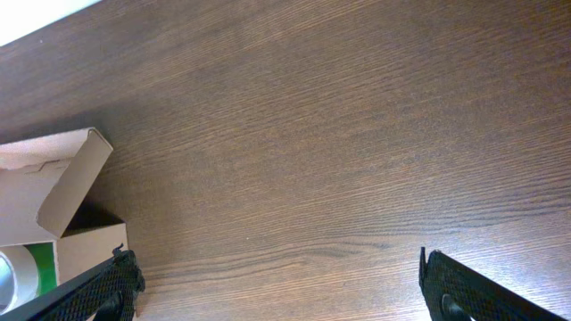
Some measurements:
Where's the pale tape roll relative to the claw, left or right?
Answer:
left
tcp to the pale tape roll along the approach axis, how far
Give it in m. Just the number.
Answer:
0.195
